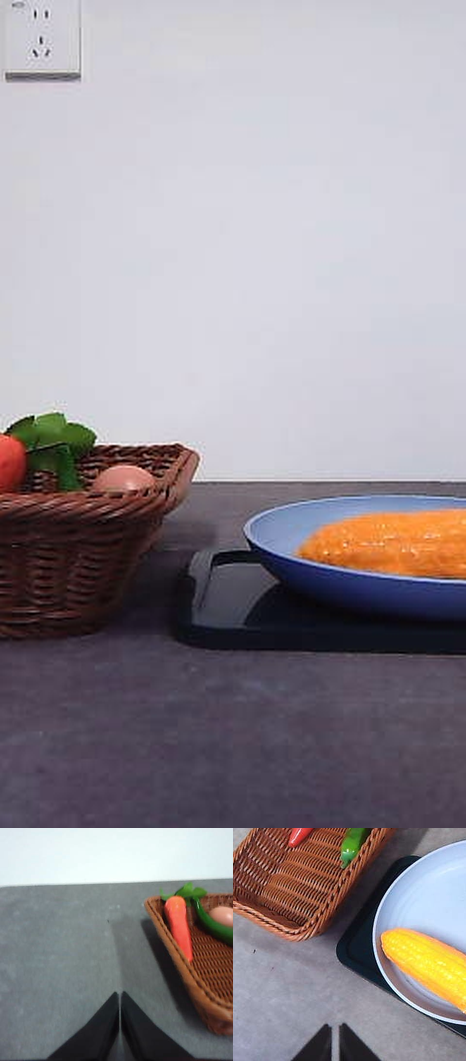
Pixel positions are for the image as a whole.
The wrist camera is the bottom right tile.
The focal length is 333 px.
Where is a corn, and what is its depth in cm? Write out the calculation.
Location: (445, 971)
Endpoints: (431, 991), (457, 950)
Size in the image = sqrt((457 - 431)^2 + (991 - 950)^2) = 49 px
Actual size ≈ 4.4 cm
Depth = focal length * actual size / size in the image = 333 * 4.4 / 49 = 29.9 cm
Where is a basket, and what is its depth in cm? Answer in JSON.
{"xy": [291, 888], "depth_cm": 46.3}
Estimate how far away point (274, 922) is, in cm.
37.9
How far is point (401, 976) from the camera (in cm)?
33.9
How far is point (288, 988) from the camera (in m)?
0.41
